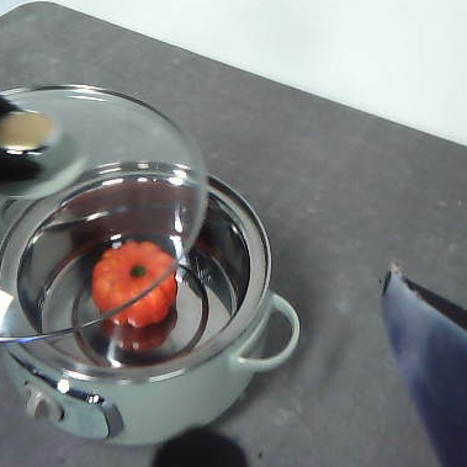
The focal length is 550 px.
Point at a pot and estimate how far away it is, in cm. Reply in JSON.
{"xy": [100, 386], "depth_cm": 40.5}
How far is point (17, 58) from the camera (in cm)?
94.8
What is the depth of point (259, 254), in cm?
48.6
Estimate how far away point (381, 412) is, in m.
0.524
